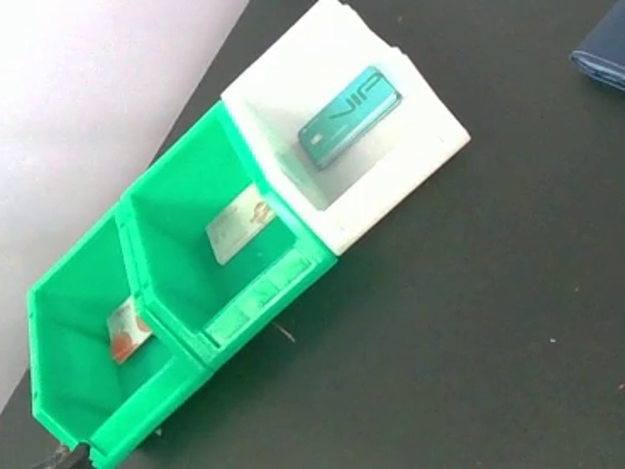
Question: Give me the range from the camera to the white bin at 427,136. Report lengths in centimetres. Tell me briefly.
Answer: Its depth is about 43.1 cm.

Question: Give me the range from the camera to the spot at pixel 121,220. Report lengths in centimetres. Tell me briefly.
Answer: Its depth is about 55.8 cm.

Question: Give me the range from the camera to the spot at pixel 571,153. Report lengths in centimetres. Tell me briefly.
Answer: Its depth is about 40.4 cm.

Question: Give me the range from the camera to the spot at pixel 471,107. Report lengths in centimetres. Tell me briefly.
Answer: Its depth is about 48.3 cm.

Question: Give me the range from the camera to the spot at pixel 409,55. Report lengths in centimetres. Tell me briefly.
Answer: Its depth is about 56.3 cm.

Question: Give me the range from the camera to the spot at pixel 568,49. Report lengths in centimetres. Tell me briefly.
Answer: Its depth is about 45.0 cm.

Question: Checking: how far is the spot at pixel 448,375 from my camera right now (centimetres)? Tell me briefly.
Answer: I'd say 38.3 cm.

